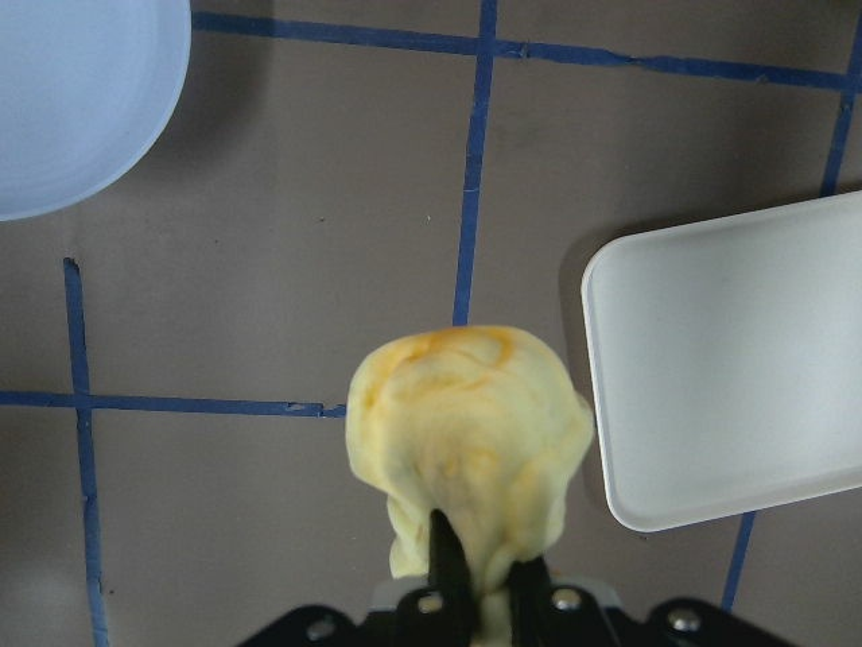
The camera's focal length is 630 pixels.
Question: Tell me how far the end effector's fingertips are from the plate seen at [725, 320].
A: 0.66 metres B: 0.33 metres
Answer: B

